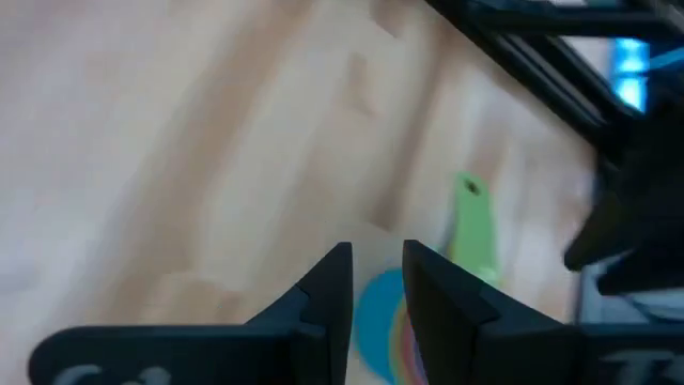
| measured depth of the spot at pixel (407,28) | 311 mm |
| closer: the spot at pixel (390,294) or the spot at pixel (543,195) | the spot at pixel (390,294) |
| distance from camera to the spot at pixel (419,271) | 86 mm |
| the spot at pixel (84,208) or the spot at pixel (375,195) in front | the spot at pixel (84,208) |
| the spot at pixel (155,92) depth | 201 mm |
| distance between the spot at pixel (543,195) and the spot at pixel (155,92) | 380 mm |
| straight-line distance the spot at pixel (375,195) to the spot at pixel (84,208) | 182 mm |
